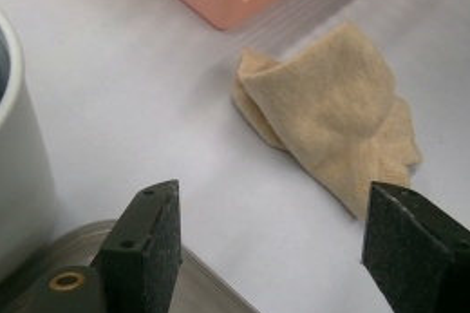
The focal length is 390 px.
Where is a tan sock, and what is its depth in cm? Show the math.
Position in the image: (319, 102)
Endpoints: (285, 148), (389, 70)
Size in pixels = √((389 - 285)² + (148 - 70)²) = 130 px
True size ≈ 5.6 cm
Distance from the camera = focal length × true size / size in pixels = 390 × 5.6 / 130 = 16.8 cm
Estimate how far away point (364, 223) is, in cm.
18.5
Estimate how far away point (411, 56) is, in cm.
24.1
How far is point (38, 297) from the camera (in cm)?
6.7
